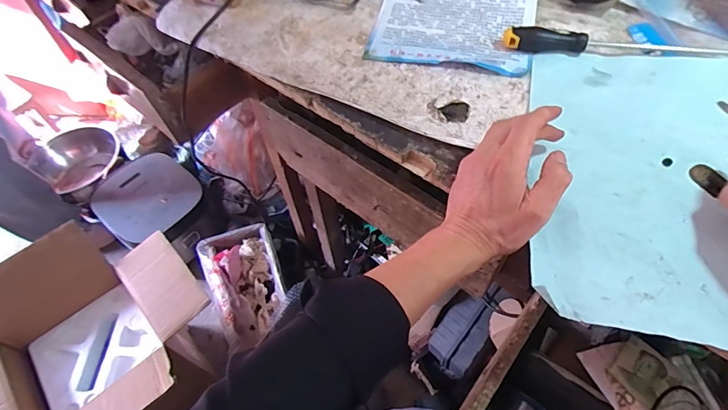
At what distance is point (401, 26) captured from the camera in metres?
0.56

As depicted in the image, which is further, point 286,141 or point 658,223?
point 286,141

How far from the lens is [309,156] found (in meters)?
0.61

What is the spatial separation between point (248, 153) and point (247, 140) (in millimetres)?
37

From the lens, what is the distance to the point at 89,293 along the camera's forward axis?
2.814 feet

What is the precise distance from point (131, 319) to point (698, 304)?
2.971ft

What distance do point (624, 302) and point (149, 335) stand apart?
0.82 metres

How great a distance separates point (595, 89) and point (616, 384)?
31.7 centimetres

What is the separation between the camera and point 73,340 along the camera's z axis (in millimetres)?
809

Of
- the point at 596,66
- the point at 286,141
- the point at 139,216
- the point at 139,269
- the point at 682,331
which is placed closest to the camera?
the point at 682,331

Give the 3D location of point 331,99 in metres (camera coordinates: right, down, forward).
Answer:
(-0.039, -0.124, 0.489)

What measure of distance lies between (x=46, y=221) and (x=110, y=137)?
305 millimetres

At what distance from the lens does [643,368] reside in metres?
0.43

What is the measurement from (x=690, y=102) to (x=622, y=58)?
0.305 feet

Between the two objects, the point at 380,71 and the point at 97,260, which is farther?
the point at 97,260

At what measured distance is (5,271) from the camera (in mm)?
762

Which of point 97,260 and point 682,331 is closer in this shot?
point 682,331

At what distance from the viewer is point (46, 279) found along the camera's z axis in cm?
81.0

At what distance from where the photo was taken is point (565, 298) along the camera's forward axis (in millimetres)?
341

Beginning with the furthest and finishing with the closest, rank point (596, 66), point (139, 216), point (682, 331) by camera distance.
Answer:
1. point (139, 216)
2. point (596, 66)
3. point (682, 331)

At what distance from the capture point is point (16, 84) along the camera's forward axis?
1.42 meters

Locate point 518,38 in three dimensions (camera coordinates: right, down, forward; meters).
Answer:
(0.189, -0.204, 0.507)

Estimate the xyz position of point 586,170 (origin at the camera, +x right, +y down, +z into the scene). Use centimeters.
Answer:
(21.6, -3.3, 40.3)
